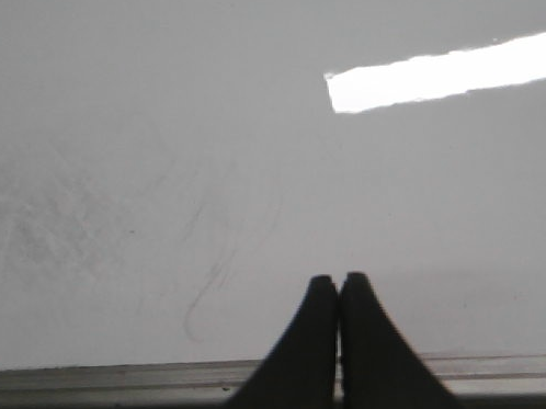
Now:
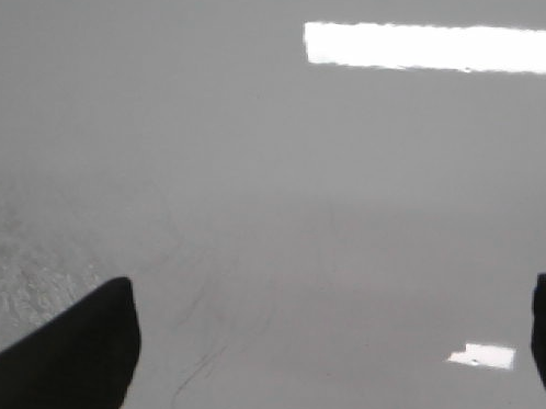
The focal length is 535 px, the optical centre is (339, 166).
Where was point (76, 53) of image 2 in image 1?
[51, 11]
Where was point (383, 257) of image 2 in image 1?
[388, 118]
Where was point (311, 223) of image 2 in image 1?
[305, 105]
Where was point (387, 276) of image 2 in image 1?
[397, 137]
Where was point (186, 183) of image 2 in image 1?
[171, 100]
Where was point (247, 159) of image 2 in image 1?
[229, 62]
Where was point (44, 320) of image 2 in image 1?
[44, 270]
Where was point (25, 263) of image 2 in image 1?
[20, 217]
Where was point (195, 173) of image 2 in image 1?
[179, 89]
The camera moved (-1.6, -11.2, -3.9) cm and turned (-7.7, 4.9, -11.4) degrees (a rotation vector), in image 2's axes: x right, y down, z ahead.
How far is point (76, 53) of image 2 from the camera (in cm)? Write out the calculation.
Match in image 1: (51, 11)
Lens distortion: small
Without the rotation = (51, 11) rotated by (7.7, -4.9, 11.4) degrees = (18, -147)
Shift in y = -147 - 53 = -200 px
Pixels from centre = -147 - 166 = -313 px
Depth = (focal length * move down - pixels from centre * move ahead) / shift = (535 * (-11.2) - (-313) * (-3.9)) / (-200) = (-5992 - 1220.7) / (-200) = -7212.7 / (-200) = 36.1 cm
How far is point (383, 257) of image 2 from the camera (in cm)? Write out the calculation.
Match in image 1: (388, 118)
Lens distortion: small
Without the rotation = (388, 118) rotated by (7.7, -4.9, 11.4) degrees = (359, 51)
Shift in y = 51 - 257 = -206 px
Pixels from centre = 51 - 166 = -115 px
Depth = (focal length * move down - pixels from centre * move ahead) / shift = (535 * (-11.2) - (-115) * (-3.9)) / (-206) = (-5992 - 448.5) / (-206) = -6440.5 / (-206) = 31.3 cm
